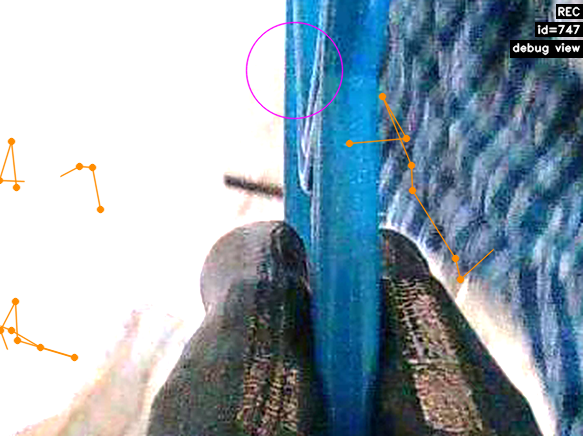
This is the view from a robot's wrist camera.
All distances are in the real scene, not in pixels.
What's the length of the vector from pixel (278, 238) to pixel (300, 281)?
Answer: 0.009 m.
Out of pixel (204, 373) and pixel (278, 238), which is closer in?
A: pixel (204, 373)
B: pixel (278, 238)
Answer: A
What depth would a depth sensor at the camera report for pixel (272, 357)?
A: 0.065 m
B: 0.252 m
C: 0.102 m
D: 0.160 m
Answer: A
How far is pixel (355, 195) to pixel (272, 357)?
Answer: 0.019 m.
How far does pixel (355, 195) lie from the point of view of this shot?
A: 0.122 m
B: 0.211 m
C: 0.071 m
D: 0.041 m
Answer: C
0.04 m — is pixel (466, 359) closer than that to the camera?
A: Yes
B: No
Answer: B
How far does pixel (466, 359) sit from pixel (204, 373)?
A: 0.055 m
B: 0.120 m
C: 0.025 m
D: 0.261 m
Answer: C
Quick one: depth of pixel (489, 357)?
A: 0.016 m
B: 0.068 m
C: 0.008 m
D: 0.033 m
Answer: B
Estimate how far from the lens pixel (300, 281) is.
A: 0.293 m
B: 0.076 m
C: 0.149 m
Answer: B
